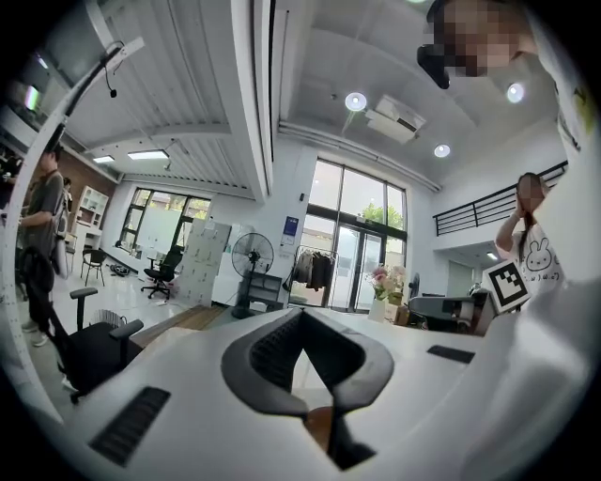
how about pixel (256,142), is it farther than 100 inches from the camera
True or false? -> false
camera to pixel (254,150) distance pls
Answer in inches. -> approximately 69.0 inches
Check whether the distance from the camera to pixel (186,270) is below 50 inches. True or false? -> false
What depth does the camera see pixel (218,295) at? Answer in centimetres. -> approximately 243.3 centimetres
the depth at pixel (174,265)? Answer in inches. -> approximately 98.5 inches
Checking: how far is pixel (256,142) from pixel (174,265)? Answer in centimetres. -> approximately 301.7 centimetres
